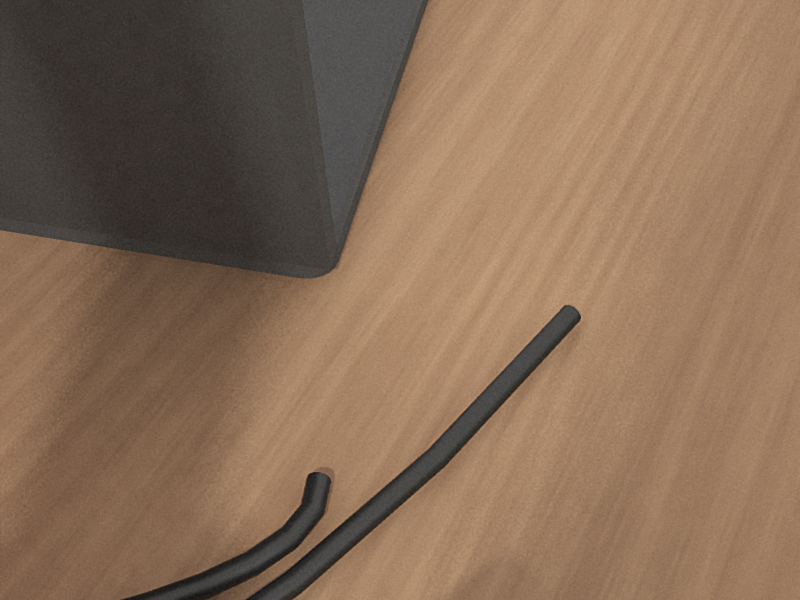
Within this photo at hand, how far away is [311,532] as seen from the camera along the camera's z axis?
0.32m

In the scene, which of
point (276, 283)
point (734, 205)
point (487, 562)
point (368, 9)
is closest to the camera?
point (487, 562)

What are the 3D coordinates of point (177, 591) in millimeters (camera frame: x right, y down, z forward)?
(-52, 68, 305)

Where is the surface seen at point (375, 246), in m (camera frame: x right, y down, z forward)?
(-0.007, -0.016, 0.397)

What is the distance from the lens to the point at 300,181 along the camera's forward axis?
34.1 centimetres

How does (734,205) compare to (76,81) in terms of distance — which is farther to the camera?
(734,205)

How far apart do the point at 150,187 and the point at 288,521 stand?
0.10 metres

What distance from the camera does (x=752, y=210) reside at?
16.20 inches

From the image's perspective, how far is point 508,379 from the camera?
1.156 feet

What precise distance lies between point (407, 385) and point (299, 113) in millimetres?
85

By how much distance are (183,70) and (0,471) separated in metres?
0.11

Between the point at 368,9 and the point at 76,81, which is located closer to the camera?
the point at 76,81

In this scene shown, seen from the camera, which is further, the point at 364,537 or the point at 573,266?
the point at 573,266

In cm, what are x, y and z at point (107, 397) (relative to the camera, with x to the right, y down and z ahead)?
(-7.9, 2.6, 35.4)

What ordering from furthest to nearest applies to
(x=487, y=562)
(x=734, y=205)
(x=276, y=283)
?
(x=734, y=205) → (x=276, y=283) → (x=487, y=562)

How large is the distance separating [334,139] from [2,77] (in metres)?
0.12

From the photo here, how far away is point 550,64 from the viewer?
0.46m

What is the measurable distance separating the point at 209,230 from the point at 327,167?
0.163 ft

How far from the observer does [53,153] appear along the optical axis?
354 millimetres

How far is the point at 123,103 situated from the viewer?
327mm

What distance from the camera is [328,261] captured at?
1.227 ft

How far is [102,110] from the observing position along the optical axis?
33.1 centimetres

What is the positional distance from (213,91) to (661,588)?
162mm
